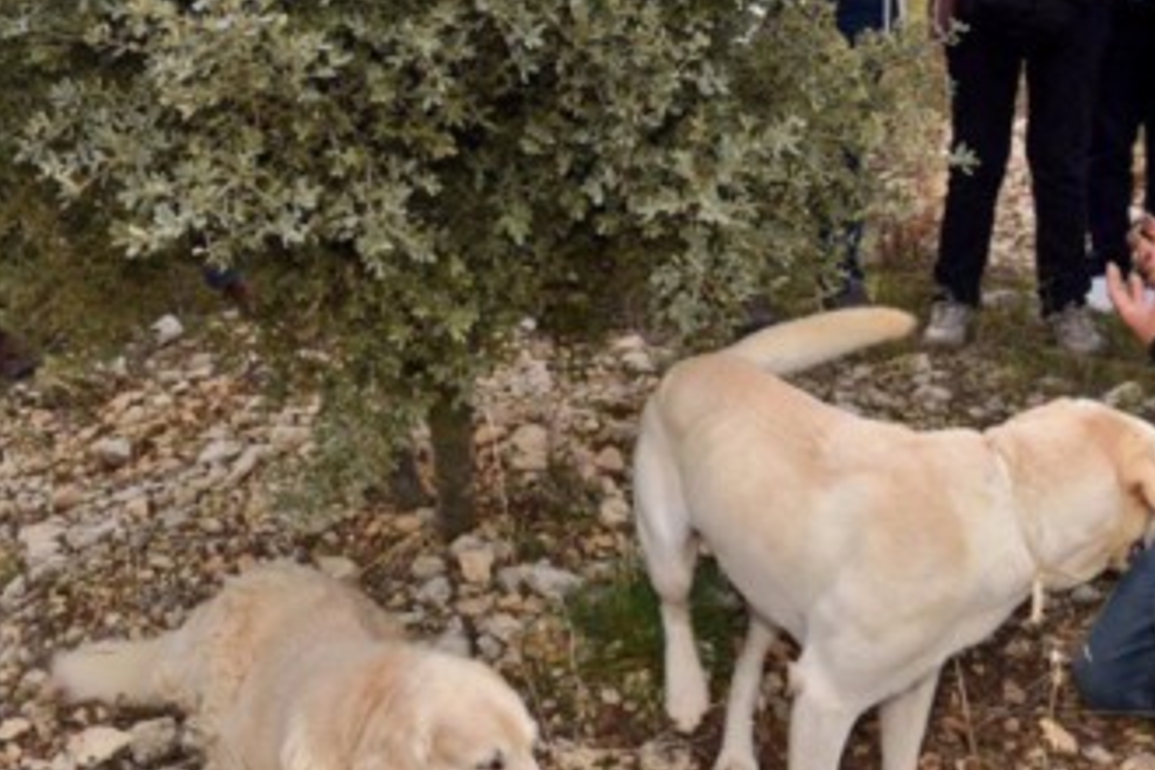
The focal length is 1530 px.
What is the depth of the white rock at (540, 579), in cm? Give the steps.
Edges: (501, 569), (577, 590)
Real size ≈ 25.7 cm
Size in pixels = √((577 − 501)² + (590 − 569)²) = 79 px
Depth = focal length × real size ÷ size in pixels = 1530 × 25.7 ÷ 79 = 497.7 cm
